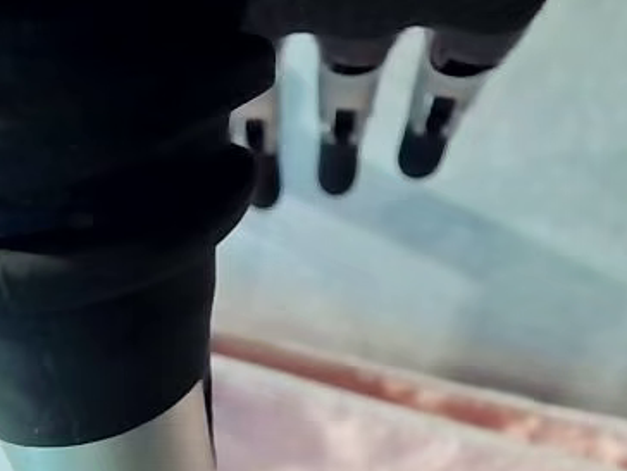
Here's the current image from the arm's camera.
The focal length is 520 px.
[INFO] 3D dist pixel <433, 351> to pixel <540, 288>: 63 millimeters
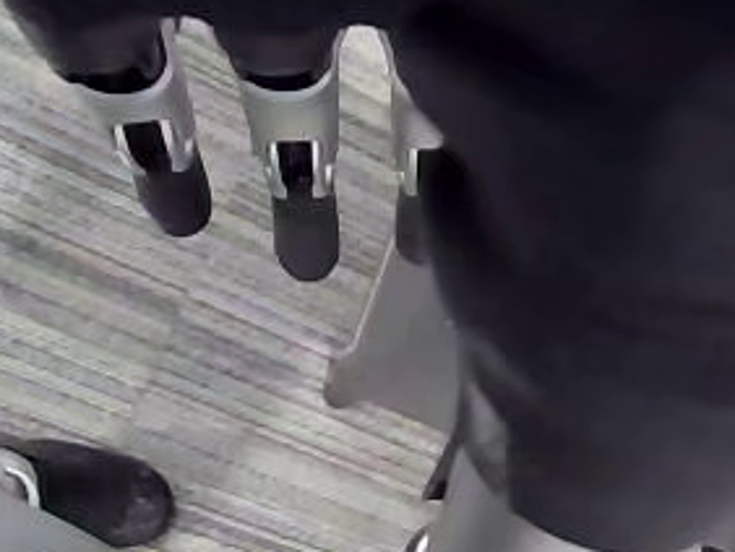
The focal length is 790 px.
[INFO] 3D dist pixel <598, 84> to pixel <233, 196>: 575 millimeters
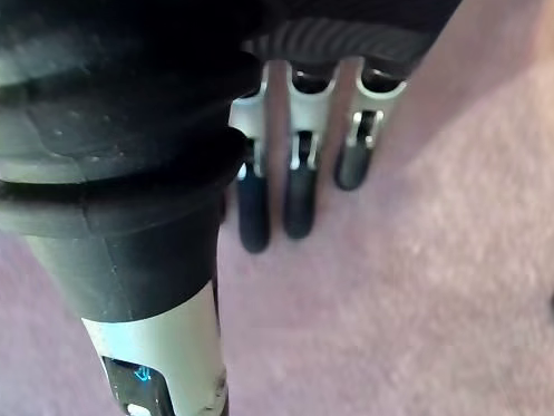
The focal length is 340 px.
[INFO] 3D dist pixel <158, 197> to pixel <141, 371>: 48 millimeters
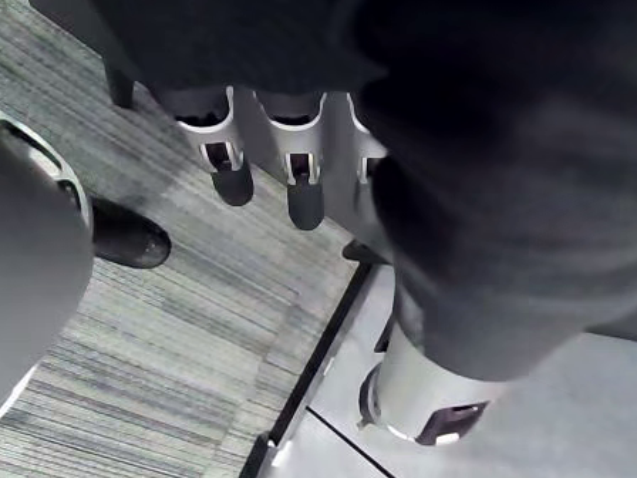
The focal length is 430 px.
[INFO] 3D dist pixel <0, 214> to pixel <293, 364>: 629 millimeters
